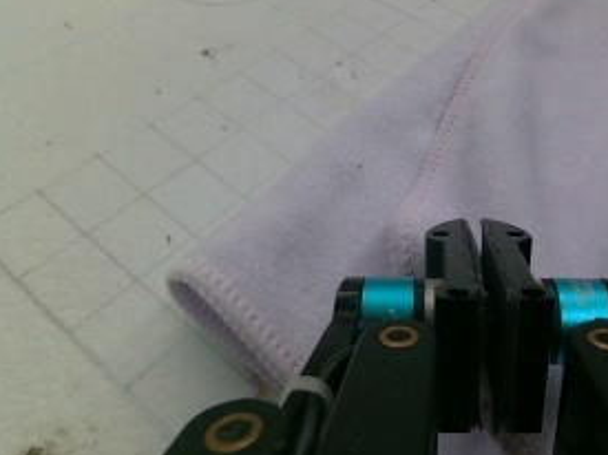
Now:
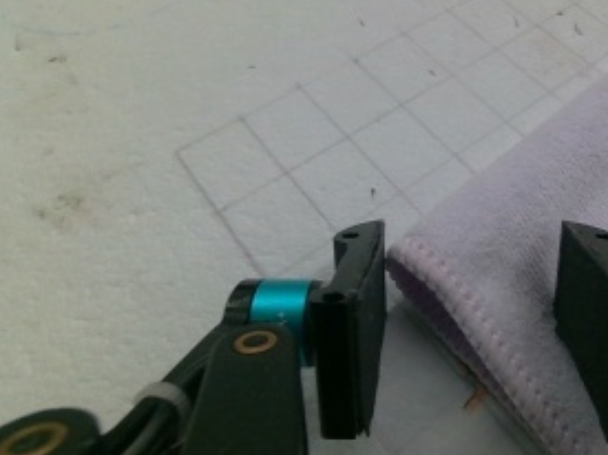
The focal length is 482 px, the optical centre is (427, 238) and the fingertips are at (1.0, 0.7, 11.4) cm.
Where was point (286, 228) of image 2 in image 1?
[86, 283]
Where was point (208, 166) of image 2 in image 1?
[5, 239]
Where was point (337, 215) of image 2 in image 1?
[135, 263]
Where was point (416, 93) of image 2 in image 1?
[209, 148]
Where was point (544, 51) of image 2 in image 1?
[324, 98]
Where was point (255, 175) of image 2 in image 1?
[54, 241]
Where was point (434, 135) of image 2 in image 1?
[225, 182]
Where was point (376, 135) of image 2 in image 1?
[172, 189]
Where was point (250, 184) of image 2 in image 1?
[49, 249]
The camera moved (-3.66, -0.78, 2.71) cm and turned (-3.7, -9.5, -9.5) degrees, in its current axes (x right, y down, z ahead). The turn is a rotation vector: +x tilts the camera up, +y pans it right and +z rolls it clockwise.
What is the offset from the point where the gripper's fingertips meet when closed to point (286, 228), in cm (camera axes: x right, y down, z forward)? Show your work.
Same point in image 1: (86, 283)
Lens distortion: small
Without the rotation = (86, 283) rotated by (3.7, 9.5, 9.5) degrees = (194, 204)
Parallax in x = 194 - 286 = -92 px
Pixels from centre = 194 - 427 = -233 px
Depth = (focal length · move right - pixels from centre · move ahead) / parallax = (482 · (-3.66) - (-233) · 2.71) / (-92) = (-1764.12 - (-631.43)) / (-92) = -1132.69 / (-92) = 12.3 cm
Right of the camera = (x - centre x) · depth / focal length = (286 - 427) · 12.3 / 482 = -3.6 cm
Down from the camera = (y - centre y) · depth / focal length = (228 - 238) · 12.3 / 482 = -0.3 cm
From the fingertips = (right, down, depth) - fingertips = (-3.6, -0.3, 12.3) - (1.0, 0.7, 11.4) = (-4.6, -1.0, 0.9) cm
Would closing now pinch that exact spot? maybe
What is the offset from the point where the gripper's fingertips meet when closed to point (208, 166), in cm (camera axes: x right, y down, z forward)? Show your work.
Same point in image 1: (5, 239)
Lens distortion: small
Without the rotation = (5, 239) rotated by (3.7, 9.5, 9.5) degrees = (134, 154)
Parallax in x = 134 - 208 = -74 px
Pixels from centre = 134 - 427 = -293 px
Depth = (focal length · move right - pixels from centre · move ahead) / parallax = (482 · (-3.66) - (-293) · 2.71) / (-74) = (-1764.12 - (-794.03)) / (-74) = -970.09 / (-74) = 13.1 cm
Right of the camera = (x - centre x) · depth / focal length = (208 - 427) · 13.1 / 482 = -6.0 cm
Down from the camera = (y - centre y) · depth / focal length = (166 - 238) · 13.1 / 482 = -2.0 cm
From the fingertips = (right, down, depth) - fingertips = (-6.0, -2.0, 13.1) - (1.0, 0.7, 11.4) = (-7.0, -2.7, 1.7) cm
Would closing now pinch that exact spot? no
